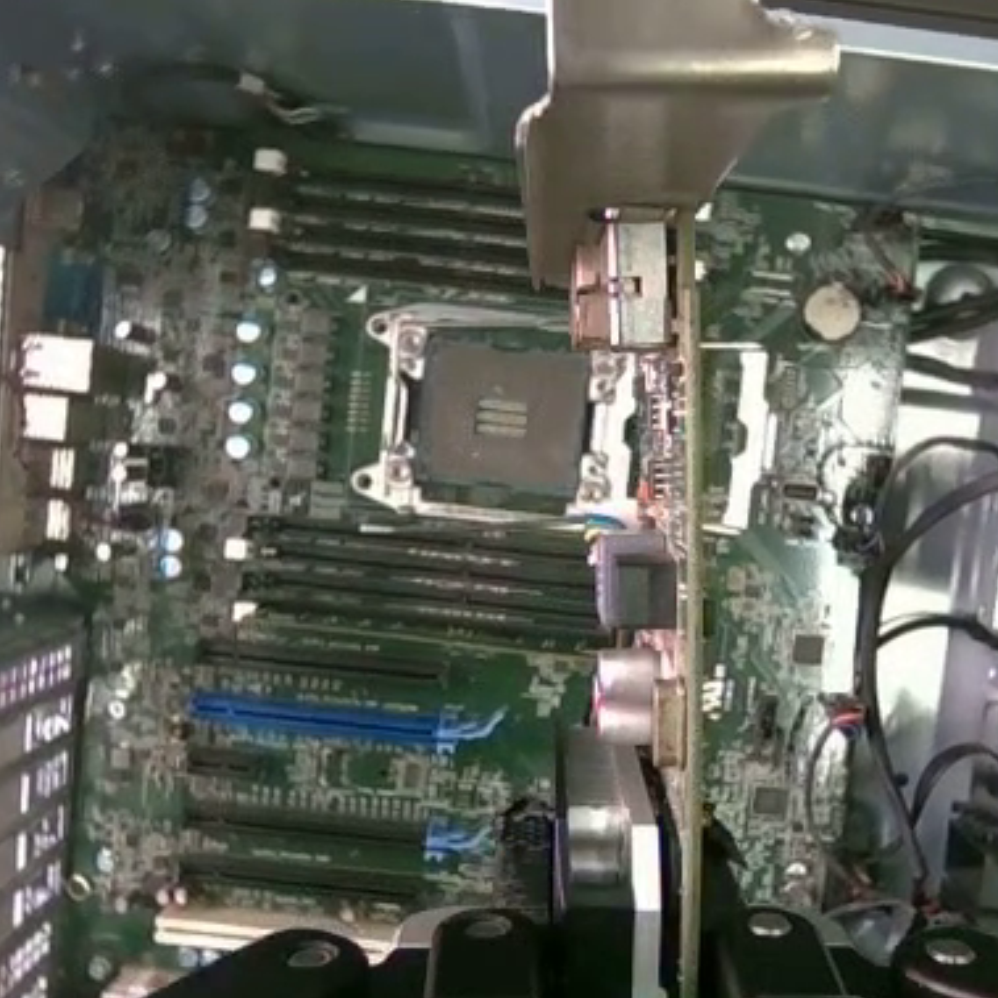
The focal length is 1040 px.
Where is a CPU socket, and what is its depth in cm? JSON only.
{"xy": [501, 420], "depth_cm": 37.1}
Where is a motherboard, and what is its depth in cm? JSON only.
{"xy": [343, 459], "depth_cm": 37.3}
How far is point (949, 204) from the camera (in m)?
0.359
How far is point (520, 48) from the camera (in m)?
0.254
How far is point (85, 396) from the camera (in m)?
0.347
